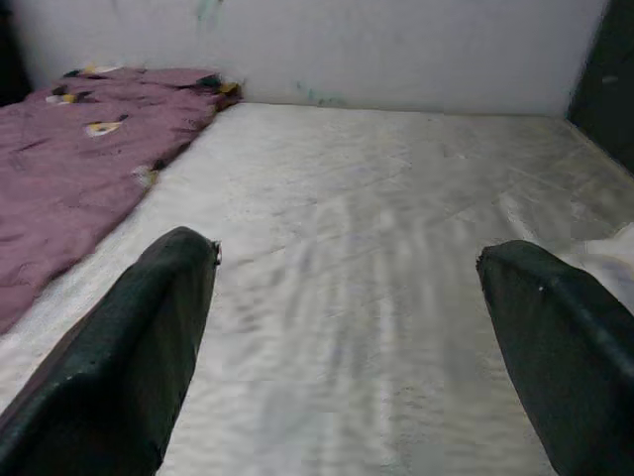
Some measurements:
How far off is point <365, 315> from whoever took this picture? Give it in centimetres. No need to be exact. 59
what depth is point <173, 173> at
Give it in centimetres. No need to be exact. 95
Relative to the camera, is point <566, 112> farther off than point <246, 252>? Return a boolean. True
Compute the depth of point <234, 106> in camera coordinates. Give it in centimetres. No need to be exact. 133
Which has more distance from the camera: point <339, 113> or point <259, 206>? point <339, 113>
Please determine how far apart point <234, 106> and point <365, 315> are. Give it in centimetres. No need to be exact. 97
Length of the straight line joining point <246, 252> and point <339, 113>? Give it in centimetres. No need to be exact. 73
